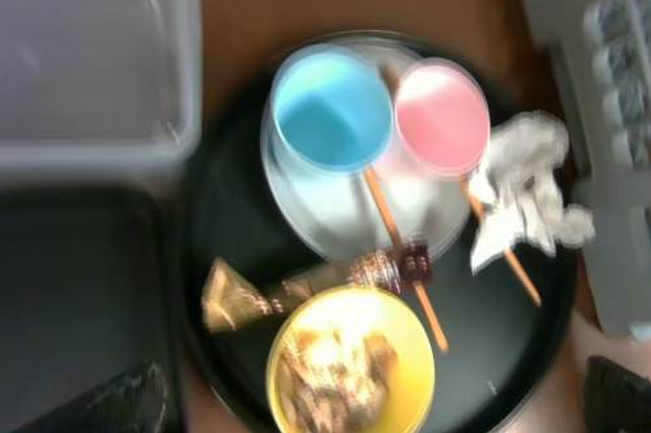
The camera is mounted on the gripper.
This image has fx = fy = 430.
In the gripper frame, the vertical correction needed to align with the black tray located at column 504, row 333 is 19.2 centimeters down.
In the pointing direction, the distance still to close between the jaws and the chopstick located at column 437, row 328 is 21.9 centimeters.
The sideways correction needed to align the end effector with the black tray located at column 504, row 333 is 12.1 centimeters right.
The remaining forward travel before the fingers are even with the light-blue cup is 23.4 centimeters.
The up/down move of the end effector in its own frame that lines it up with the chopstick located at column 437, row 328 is 16.3 centimeters down.
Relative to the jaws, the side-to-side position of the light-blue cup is 3.2 centimeters left.
